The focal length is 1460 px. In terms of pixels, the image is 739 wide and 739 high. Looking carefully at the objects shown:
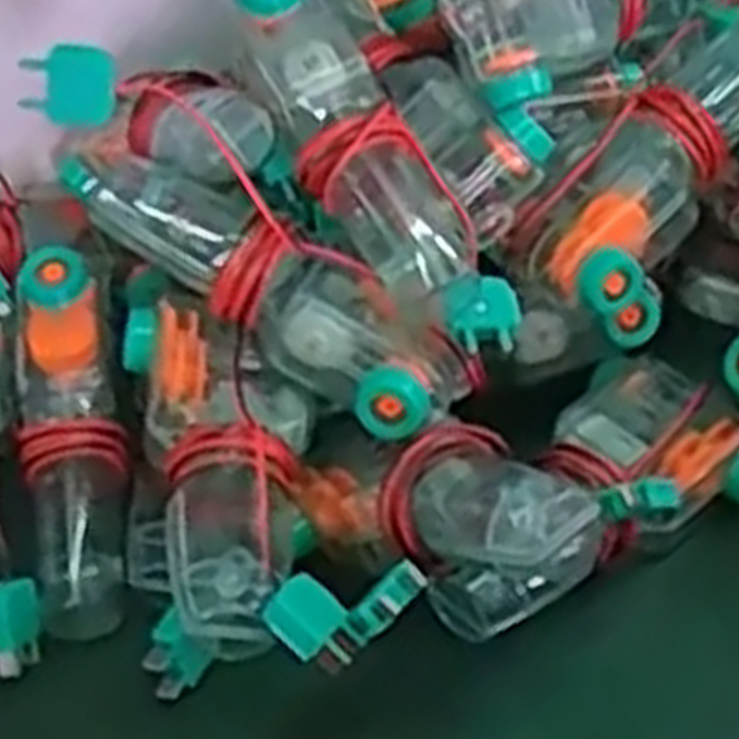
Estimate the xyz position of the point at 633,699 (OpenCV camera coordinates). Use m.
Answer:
(0.079, 0.098, 0.442)

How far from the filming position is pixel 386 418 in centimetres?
42.8

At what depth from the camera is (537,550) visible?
0.38 meters

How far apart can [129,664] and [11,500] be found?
64mm

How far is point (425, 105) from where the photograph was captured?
472mm

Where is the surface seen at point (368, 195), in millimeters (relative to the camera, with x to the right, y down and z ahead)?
(0, -52, 436)

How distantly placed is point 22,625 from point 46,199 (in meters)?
0.17

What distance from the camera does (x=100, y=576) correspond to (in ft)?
1.45

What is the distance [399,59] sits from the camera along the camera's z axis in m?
0.48

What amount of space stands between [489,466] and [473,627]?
0.05 m

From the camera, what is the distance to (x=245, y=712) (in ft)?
1.41

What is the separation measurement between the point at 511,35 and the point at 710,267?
13.0 centimetres

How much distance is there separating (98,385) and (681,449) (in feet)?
0.61

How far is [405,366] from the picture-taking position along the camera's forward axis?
1.418 ft

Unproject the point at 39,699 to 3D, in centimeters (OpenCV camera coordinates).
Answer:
(-9.6, 9.6, 43.3)

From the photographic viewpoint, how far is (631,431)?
47.9cm

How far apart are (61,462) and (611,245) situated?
7.20 inches

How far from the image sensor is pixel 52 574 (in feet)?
1.45

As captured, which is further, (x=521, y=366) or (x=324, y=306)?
(x=521, y=366)

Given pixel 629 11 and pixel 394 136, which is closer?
pixel 394 136

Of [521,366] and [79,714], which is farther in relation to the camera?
[521,366]
